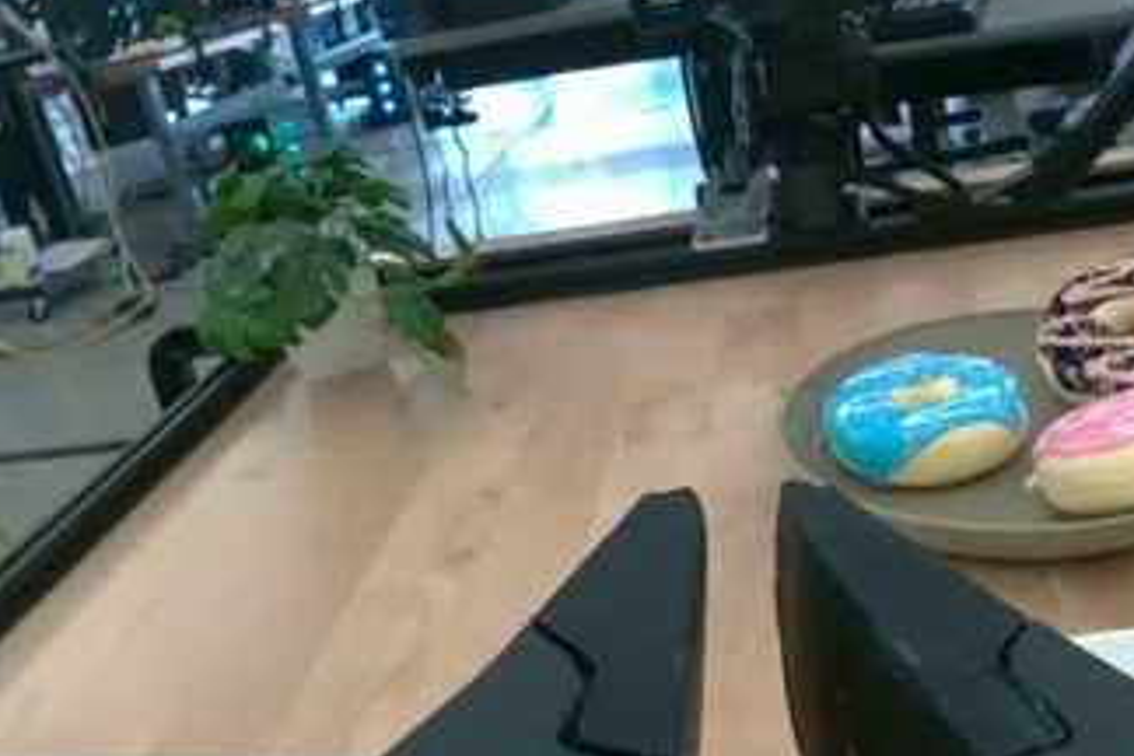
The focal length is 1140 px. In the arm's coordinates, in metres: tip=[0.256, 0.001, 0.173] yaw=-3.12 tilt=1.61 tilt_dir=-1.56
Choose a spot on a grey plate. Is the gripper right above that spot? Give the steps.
Grey plate: pixel (981, 519)
Where the gripper would land: below the image
Offset right in the image ≈ 0.095 m
Offset up in the image ≈ 0.276 m
Image right, in the arm's axes = (cos(yaw), sin(yaw)) = (cos(-3.12), sin(-3.12)) = (-1.000, -0.022)
Image up, in the arm's axes = (-sin(yaw), cos(yaw)) = (0.022, -1.000)
Move = offset right × image right + offset up × image up = 0.095 × (-1.000, -0.022) + 0.276 × (0.022, -1.000) = (-0.089, -0.278) m
New position = tip + move = (0.256, 0.001) + (-0.089, -0.278) = (0.167, -0.277) m
Length of the move = √((-0.089)² + (-0.278)²) = 0.292 m
Lined up (within 0.02 m)? 0.292 ≥ 0.02, so no
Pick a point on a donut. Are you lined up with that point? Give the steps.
Donut: pixel (929, 414)
Where the gripper would land: below the image
Offset right in the image ≈ 0.087 m
Offset up in the image ≈ 0.311 m
Image right, in the arm's axes = (cos(yaw), sin(yaw)) = (cos(-3.12), sin(-3.12)) = (-1.000, -0.022)
Image up, in the arm's axes = (-sin(yaw), cos(yaw)) = (0.022, -1.000)
Move = offset right × image right + offset up × image up = 0.087 × (-1.000, -0.022) + 0.311 × (0.022, -1.000) = (-0.080, -0.313) m
New position = tip + move = (0.256, 0.001) + (-0.080, -0.313) = (0.176, -0.312) m
Length of the move = √((-0.080)² + (-0.313)²) = 0.323 m
Lined up (within 0.02 m)? 0.323 ≥ 0.02, so no
